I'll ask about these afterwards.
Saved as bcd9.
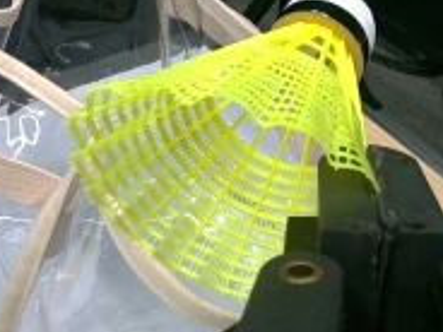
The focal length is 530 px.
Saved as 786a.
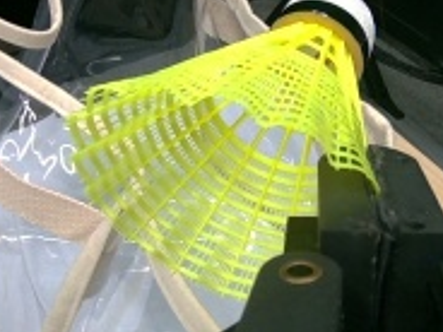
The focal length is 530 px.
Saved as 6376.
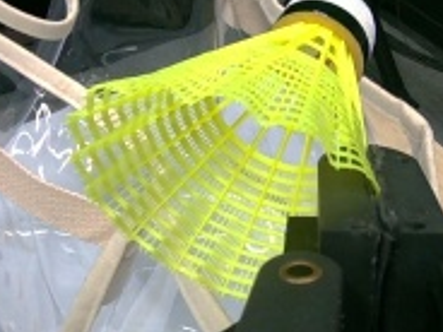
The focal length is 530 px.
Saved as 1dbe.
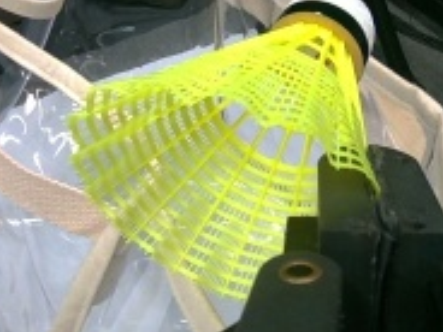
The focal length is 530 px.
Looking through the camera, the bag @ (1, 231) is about 387 millimeters away.
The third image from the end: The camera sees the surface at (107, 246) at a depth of 220 millimeters.
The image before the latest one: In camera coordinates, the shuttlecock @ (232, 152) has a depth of 165 millimeters.
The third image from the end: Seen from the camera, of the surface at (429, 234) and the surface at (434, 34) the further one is the surface at (434, 34).
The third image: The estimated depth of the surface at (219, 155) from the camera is 164 millimeters.
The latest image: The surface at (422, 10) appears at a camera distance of 1603 millimeters.
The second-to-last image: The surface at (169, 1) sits 356 millimeters from the camera.
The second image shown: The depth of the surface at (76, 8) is 355 millimeters.
